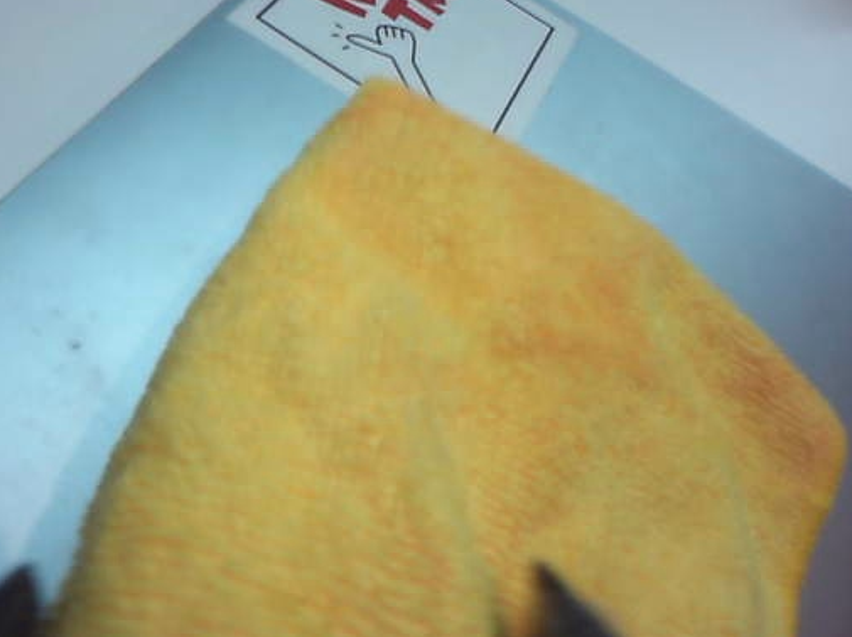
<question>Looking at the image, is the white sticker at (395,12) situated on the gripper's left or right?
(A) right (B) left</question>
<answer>A</answer>
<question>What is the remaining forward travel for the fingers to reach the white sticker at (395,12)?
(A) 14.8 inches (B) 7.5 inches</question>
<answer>B</answer>
